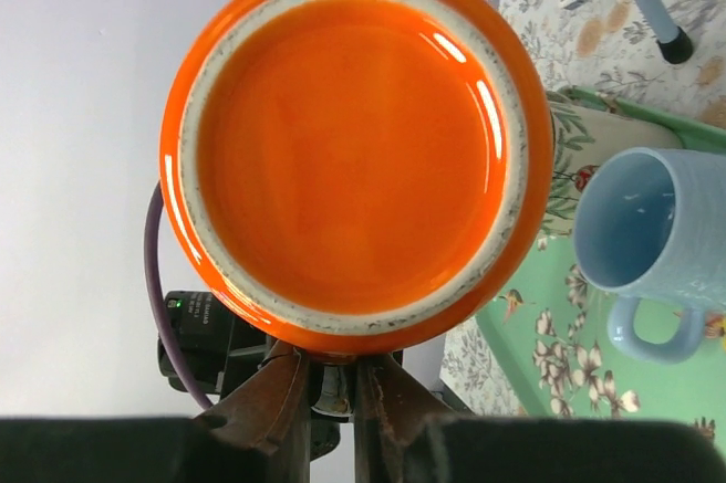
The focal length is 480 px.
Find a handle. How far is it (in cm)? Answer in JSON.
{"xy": [670, 353], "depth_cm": 30.6}
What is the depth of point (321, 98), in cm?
9.5
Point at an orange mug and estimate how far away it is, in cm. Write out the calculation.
Location: (358, 133)
Edge pixels: (162, 177), (550, 177)
Span in the image = 550 - 162 = 388 px
True span ≈ 7.6 cm
Depth = focal length * true span / span in the image = 480 * 7.6 / 388 = 9.4 cm
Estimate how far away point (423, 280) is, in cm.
9.6
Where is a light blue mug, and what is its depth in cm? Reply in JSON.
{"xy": [690, 214], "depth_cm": 25.3}
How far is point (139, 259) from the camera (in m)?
0.742
